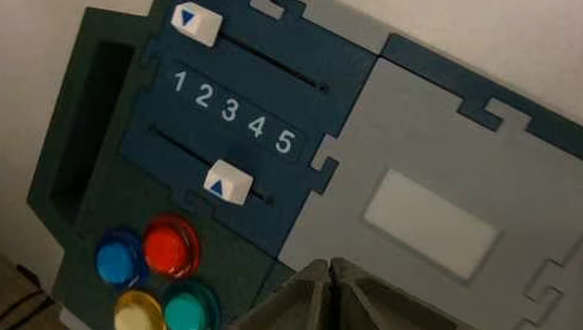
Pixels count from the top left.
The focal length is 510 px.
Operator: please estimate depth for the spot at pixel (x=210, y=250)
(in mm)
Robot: 246 millimetres.
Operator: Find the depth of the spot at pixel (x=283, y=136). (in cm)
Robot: 22.6 centimetres.
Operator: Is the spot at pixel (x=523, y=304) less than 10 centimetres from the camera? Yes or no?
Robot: No.
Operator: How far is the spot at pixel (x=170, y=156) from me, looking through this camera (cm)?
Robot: 25.0 centimetres.
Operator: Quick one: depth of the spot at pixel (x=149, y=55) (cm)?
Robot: 24.9 centimetres.
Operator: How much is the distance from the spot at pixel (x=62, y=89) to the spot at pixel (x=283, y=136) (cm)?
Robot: 13.0 centimetres.
